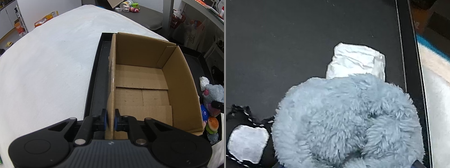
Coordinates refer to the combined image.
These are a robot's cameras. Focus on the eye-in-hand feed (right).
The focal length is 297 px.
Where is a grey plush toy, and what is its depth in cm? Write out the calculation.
Location: (349, 137)
Edge pixels: (279, 162), (424, 150)
Span in pixels = √((424 − 279)² + (162 − 150)²) = 145 px
Actual span ≈ 6.4 cm
Distance = focal length × actual span ÷ span in pixels = 297 × 6.4 ÷ 145 = 13.1 cm
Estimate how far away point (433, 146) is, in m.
0.21
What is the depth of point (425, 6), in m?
0.63
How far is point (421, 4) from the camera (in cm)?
63.3
